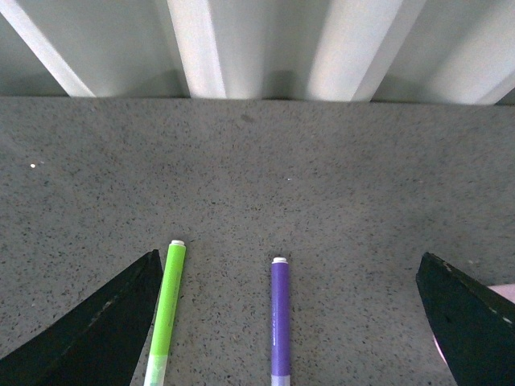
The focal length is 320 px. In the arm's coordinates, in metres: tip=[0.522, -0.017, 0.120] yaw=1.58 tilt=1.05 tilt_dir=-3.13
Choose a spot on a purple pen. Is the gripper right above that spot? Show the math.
Purple pen: at (279, 315)
Going straight down, the gripper lands at: (262, 339)
Gap right in the image: about 0.013 m
Gap up in the image: about 0.019 m
Image right, in the arm's axes = (cos(yaw), sin(yaw)) = (cos(1.58), sin(1.58)) = (-0.009, 1.000)
Image up, in the arm's axes = (-sin(yaw), cos(yaw)) = (-1.000, -0.009)
Move = gap right * image right + gap up * image up = 0.013 * (-0.009, 1.000) + 0.019 * (-1.000, -0.009) = (-0.019, 0.013) m
Target = tip + move = (0.522, -0.017) + (-0.019, 0.013) = (0.503, -0.004) m
Length of the move = sqrt((-0.019)^2 + 0.013^2) = 0.023 m
Lined up (within 0.02 m)? 0.023 >= 0.02, so no
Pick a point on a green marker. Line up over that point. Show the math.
Green marker: at (166, 310)
Going straight down, the gripper lands at: (262, 339)
Gap right in the image: about -0.084 m
Gap up in the image: about 0.021 m
Image right, in the arm's axes = (cos(yaw), sin(yaw)) = (cos(1.58), sin(1.58)) = (-0.009, 1.000)
Image up, in the arm's axes = (-sin(yaw), cos(yaw)) = (-1.000, -0.009)
Move = gap right * image right + gap up * image up = -0.084 * (-0.009, 1.000) + 0.021 * (-1.000, -0.009) = (-0.020, -0.084) m
Target = tip + move = (0.522, -0.017) + (-0.020, -0.084) = (0.502, -0.101) m
Length of the move = sqrt((-0.020)^2 + (-0.084)^2) = 0.086 m
Lined up already (within 0.02 m)? 0.086 >= 0.02, so no
